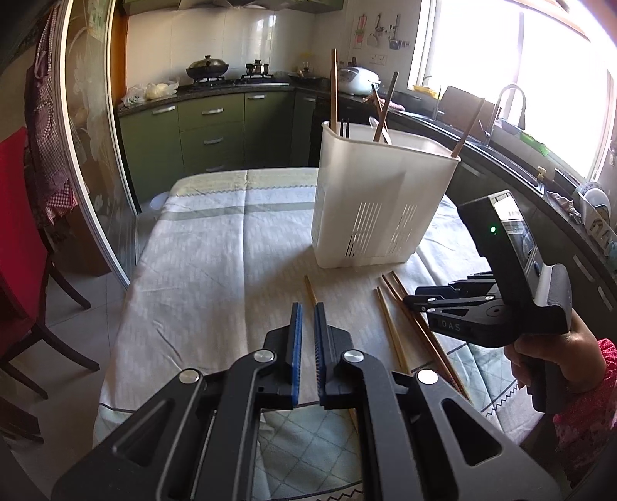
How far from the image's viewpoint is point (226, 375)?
0.226ft

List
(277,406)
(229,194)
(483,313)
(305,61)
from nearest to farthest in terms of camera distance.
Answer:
1. (277,406)
2. (483,313)
3. (229,194)
4. (305,61)

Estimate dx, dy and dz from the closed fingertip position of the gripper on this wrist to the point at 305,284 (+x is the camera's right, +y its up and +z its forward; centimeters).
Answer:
(-0.1, -0.1, 13.2)

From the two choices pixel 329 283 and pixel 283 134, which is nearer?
pixel 329 283

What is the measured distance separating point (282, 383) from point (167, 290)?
219mm

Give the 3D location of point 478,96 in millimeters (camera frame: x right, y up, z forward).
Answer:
(1087, 991, 951)

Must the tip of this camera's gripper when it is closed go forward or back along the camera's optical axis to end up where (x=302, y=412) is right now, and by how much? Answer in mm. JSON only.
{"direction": "forward", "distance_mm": 32}

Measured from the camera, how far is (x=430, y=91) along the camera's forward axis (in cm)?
114.3

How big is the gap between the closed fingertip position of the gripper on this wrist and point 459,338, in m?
0.119

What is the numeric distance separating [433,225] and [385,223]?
0.651 ft

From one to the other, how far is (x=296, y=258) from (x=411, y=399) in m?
0.237

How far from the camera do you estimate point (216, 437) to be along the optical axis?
43 millimetres

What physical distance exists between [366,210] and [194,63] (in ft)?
5.968

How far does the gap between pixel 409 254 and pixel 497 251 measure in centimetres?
17.2

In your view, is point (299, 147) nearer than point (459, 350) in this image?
No

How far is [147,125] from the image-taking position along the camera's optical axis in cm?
108.7

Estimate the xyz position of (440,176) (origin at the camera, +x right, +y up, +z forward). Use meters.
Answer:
(0.136, 0.078, 0.205)

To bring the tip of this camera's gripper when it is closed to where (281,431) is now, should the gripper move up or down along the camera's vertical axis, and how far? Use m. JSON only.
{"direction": "down", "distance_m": 0.106}

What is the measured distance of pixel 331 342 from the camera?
0.296ft

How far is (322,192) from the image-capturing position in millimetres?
230

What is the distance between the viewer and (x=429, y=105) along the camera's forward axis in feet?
3.841

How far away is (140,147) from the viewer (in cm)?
114.6

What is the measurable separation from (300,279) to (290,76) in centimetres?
201.5

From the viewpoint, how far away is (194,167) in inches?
58.61

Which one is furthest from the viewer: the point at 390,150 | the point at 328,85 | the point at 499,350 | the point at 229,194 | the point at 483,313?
the point at 328,85

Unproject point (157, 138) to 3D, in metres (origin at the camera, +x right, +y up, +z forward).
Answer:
(-0.963, 0.739, 1.186)

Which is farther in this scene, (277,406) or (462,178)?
(462,178)
